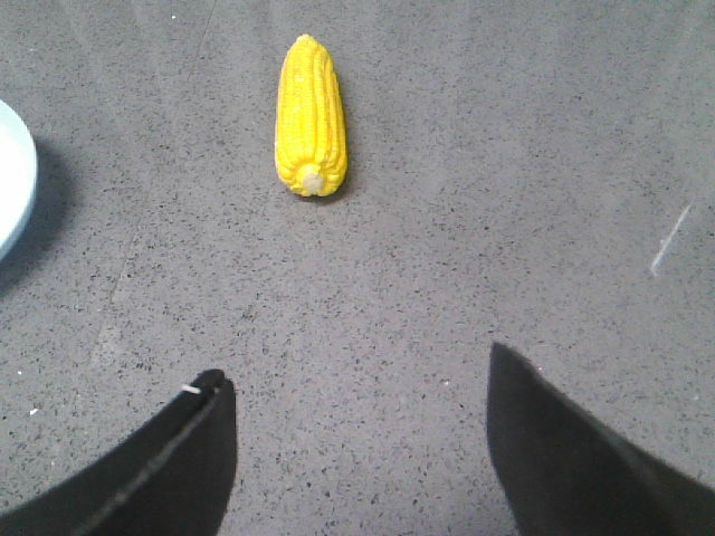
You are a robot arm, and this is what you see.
**Looking at the fingertips, which is closer: the plate at 18,156 or the corn at 311,153?**
the corn

